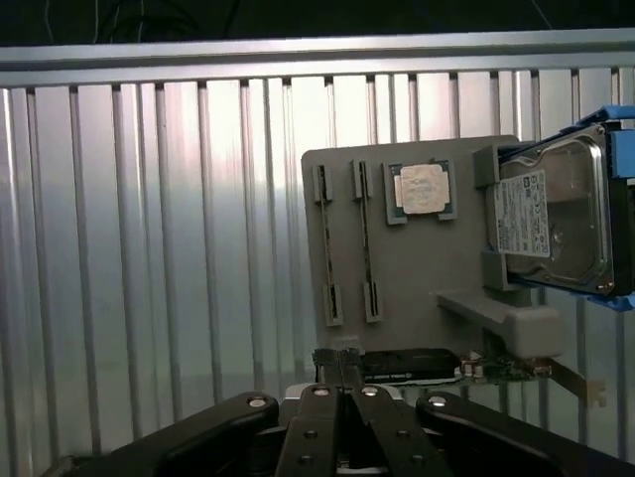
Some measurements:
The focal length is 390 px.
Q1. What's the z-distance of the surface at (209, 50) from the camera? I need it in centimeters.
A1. It's roughly 36cm from the lens.

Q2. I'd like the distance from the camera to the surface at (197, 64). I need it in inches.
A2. The camera is 14in from the surface at (197, 64).

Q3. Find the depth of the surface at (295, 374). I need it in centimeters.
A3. Somewhere near 37cm.

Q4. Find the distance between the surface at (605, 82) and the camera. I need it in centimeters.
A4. Roughly 38cm from the viewpoint.

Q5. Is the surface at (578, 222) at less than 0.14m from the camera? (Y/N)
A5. N

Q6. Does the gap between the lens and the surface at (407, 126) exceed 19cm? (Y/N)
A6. Y

